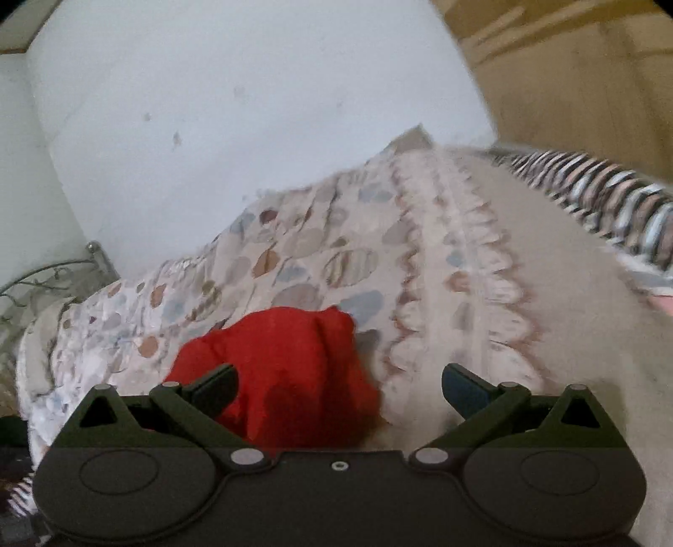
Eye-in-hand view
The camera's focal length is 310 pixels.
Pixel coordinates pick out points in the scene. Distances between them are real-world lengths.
Measure the straight-line distance from the point at (555, 239) to the point at (256, 94).
Around 55.2 inches, point to point.

farther from camera: the point at (252, 105) or the point at (353, 392)?
Farther: the point at (252, 105)

distance camera the point at (555, 239)
11.2 inches from the camera.

Which is farther out, the point at (256, 94) or the point at (430, 390)?
The point at (256, 94), I'd say.

